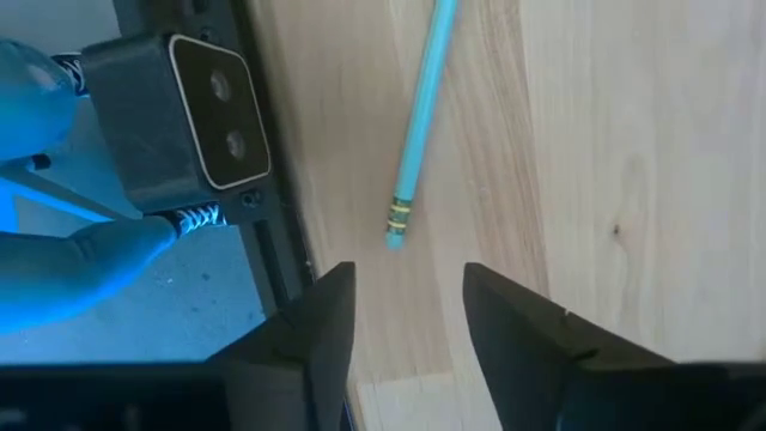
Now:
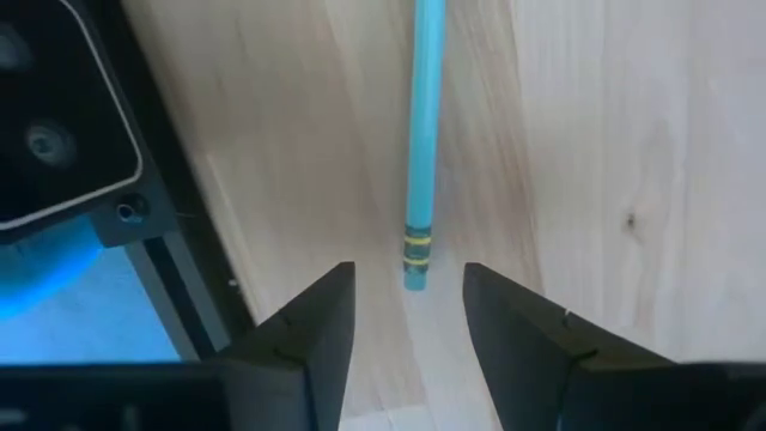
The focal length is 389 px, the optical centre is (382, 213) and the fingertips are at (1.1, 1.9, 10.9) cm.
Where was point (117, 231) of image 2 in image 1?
[238, 213]
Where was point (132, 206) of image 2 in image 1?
[252, 195]
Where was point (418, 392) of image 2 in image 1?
[445, 359]
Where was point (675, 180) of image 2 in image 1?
[650, 201]
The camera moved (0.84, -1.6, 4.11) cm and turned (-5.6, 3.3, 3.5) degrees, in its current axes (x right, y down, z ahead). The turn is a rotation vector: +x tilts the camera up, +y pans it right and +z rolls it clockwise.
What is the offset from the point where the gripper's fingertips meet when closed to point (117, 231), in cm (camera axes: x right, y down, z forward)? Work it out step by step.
In image 1: (238, 213)
Lens distortion: small
Corrected for the turn = (238, 213) rotated by (5.6, -3.3, -3.5) degrees = (210, 184)
Shift in x = 210 − 117 = 93 px
Pixels from centre = 210 − 382 = -172 px
Depth = (focal length × move right − pixels from centre × move ahead) ÷ shift = (389 × 0.84 − (-172) × 4.11) ÷ 93 = (326.76 − (-706.92)) ÷ 93 = 1033.68 ÷ 93 = 11.1 cm
Right of the camera = (x − centre x) × depth ÷ focal length = (117 − 382) × 11.1 ÷ 389 = -7.6 cm
Down from the camera = (y − centre y) × depth ÷ focal length = (231 − 213) × 11.1 ÷ 389 = 0.5 cm
Offset = (right, down, depth) − fingertips = (-7.6, 0.5, 11.1) − (1.1, 1.9, 10.9) = (-8.7, -1.4, 0.2) cm
Between the fingers? no
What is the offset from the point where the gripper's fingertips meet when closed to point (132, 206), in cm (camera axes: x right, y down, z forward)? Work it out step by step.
In image 1: (252, 195)
Lens distortion: small
Corrected for the turn = (252, 195) rotated by (5.6, -3.3, -3.5) degrees = (223, 165)
Shift in x = 223 − 132 = 91 px
Pixels from centre = 223 − 382 = -159 px
Depth = (focal length × move right − pixels from centre × move ahead) ÷ shift = (389 × 0.84 − (-159) × 4.11) ÷ 91 = (326.76 − (-653.49)) ÷ 91 = 980.25 ÷ 91 = 10.8 cm
Right of the camera = (x − centre x) × depth ÷ focal length = (132 − 382) × 10.8 ÷ 389 = -6.9 cm
Down from the camera = (y − centre y) × depth ÷ focal length = (206 − 213) × 10.8 ÷ 389 = -0.2 cm
Offset = (right, down, depth) − fingertips = (-6.9, -0.2, 10.8) − (1.1, 1.9, 10.9) = (-8.0, -2.1, -0.1) cm
Between the fingers? no
